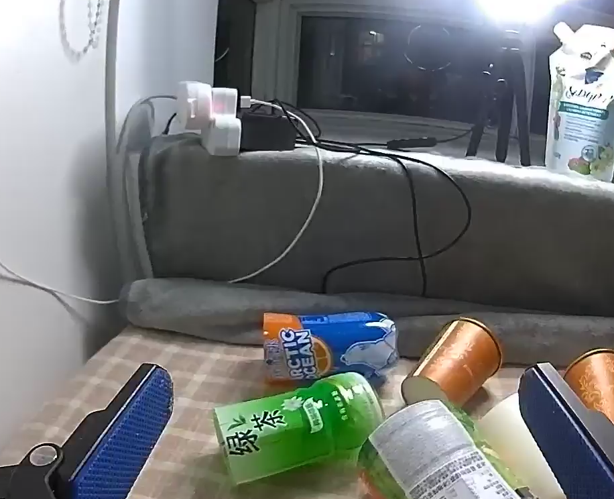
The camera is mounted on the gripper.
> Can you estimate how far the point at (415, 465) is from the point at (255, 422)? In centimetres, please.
11.2 centimetres
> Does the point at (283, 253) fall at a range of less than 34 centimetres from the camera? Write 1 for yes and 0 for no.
0
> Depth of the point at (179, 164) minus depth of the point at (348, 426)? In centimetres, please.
18.8 centimetres
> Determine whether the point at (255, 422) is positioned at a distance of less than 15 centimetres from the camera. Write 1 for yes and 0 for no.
0
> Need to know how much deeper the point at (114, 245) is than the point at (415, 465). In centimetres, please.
30.8 centimetres
